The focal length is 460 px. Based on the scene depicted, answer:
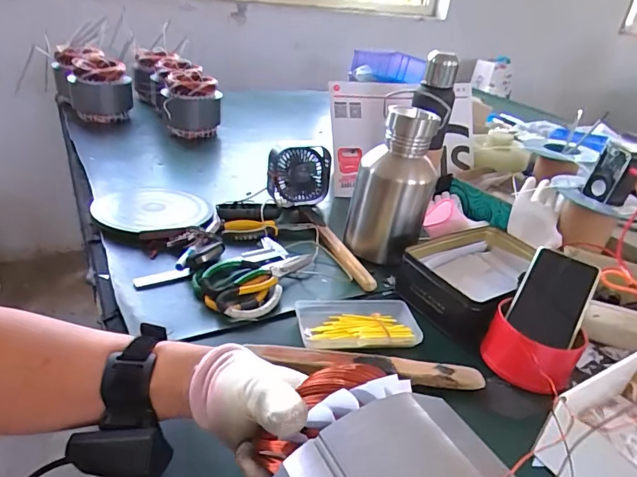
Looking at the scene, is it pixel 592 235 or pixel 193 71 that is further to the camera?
pixel 193 71

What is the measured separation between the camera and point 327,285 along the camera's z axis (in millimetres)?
684

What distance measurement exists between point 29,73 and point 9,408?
1.343 meters

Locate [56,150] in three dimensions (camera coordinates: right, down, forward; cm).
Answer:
(-87.5, -29.4, 152.1)

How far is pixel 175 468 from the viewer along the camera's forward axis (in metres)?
0.423

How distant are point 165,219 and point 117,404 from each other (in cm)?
50.4

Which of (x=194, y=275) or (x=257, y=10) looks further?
(x=257, y=10)

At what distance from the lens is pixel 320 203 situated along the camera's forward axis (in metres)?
0.911

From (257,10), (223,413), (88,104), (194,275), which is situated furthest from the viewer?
(257,10)

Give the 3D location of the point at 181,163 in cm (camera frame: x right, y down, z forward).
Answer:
(-31.4, -17.2, 105.2)

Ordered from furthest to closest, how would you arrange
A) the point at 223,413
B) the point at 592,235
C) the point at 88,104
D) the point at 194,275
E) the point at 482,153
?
the point at 88,104 > the point at 482,153 > the point at 592,235 > the point at 194,275 > the point at 223,413

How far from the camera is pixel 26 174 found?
160.0 cm

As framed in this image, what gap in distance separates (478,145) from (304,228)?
495 millimetres

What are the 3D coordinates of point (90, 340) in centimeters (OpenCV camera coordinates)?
(-17.7, 7.9, 35.4)

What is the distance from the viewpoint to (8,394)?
1.113 ft

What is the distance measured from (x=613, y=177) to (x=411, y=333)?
1.444ft

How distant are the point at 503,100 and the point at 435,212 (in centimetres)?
180.4

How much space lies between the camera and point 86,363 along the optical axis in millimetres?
339

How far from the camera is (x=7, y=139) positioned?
153.3cm

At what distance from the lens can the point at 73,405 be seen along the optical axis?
33.9cm

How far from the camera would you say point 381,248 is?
760 millimetres

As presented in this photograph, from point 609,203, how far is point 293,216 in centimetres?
53.4

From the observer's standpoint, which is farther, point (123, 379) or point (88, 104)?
point (88, 104)
